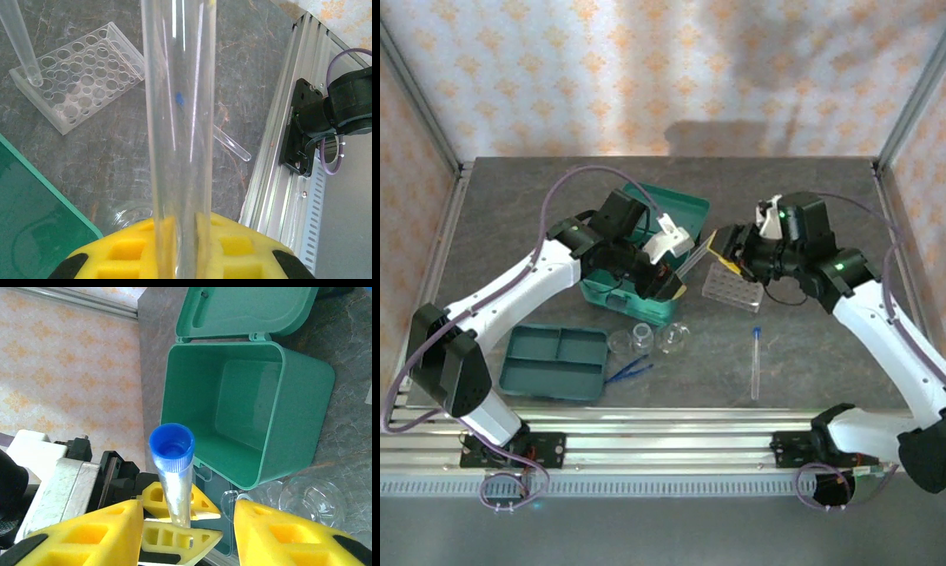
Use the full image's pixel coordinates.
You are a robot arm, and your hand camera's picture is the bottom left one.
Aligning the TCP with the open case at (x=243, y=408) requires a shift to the right.
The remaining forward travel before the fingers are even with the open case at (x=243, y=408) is 30.5 cm.
